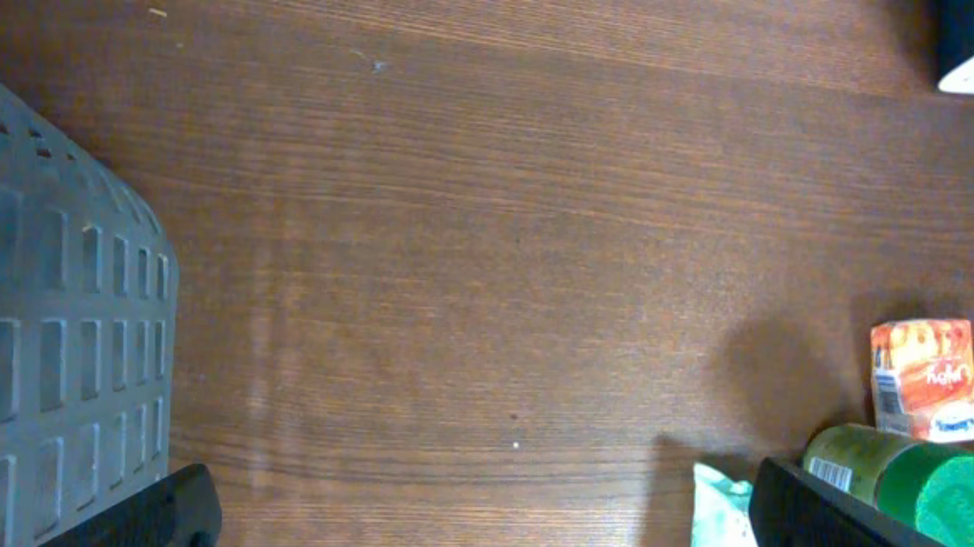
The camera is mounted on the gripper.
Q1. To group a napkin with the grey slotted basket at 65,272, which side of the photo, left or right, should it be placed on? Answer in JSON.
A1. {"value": "left"}

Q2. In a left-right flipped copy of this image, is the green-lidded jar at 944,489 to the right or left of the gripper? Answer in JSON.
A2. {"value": "left"}

